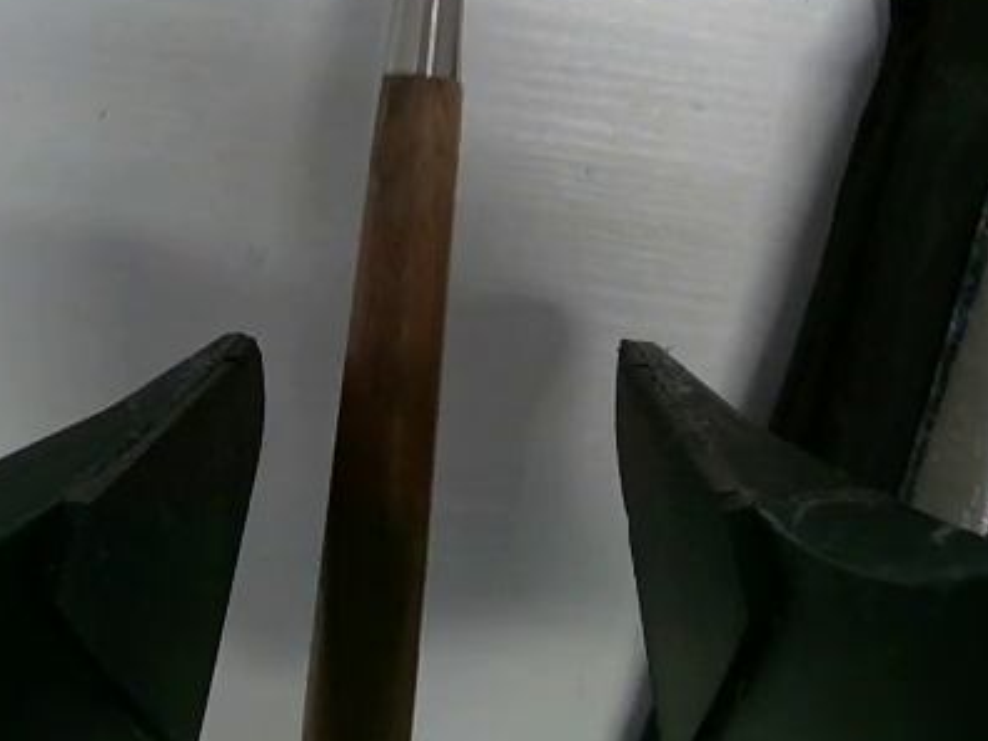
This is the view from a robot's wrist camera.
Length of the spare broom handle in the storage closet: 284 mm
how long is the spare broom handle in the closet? 284 mm
How far does the point at (385,392) sit from the gripper fingertips? The gap is 25 millimeters.
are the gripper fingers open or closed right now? The gripper fingers are open.
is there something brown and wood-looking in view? Yes, there is.
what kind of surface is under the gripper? A plain whitish-grey surface.
